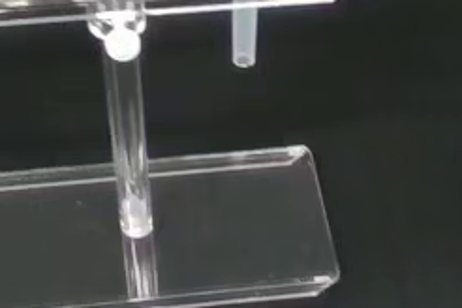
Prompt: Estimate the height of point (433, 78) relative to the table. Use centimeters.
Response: Around 0.0 cm.

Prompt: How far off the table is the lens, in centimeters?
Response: Around 45.6 cm.

